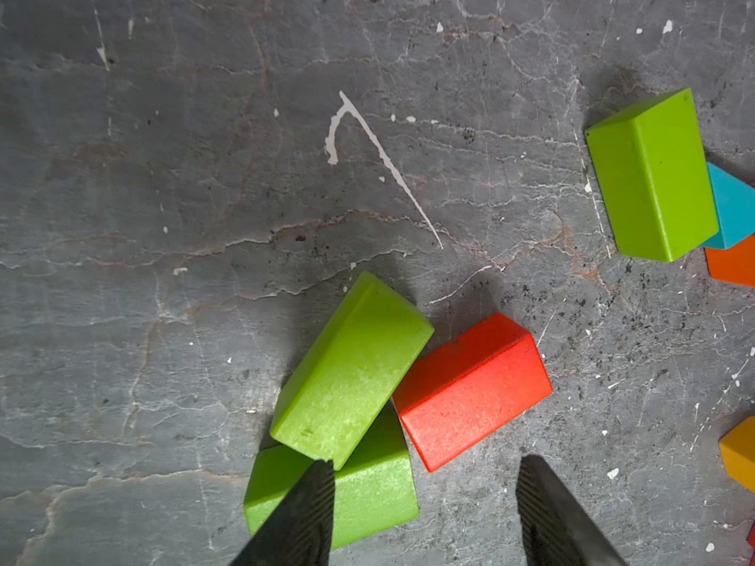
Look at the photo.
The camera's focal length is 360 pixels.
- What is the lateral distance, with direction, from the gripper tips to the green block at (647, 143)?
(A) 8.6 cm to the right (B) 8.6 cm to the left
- A
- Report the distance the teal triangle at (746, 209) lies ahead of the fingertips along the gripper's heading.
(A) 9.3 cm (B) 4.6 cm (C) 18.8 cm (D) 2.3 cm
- A
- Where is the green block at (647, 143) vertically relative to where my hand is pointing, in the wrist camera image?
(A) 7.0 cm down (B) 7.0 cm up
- B
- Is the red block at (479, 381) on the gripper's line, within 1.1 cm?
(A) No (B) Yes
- A
